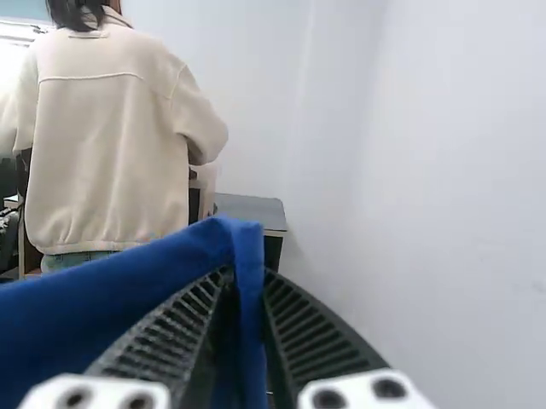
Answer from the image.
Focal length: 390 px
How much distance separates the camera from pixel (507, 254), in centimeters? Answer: 70.7
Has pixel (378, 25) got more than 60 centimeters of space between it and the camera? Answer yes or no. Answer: yes
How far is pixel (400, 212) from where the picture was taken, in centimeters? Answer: 106.8
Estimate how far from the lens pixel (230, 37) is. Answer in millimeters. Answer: 1502
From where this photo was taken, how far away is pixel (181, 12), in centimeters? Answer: 149.0
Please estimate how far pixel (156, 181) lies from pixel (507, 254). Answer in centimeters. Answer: 71.4
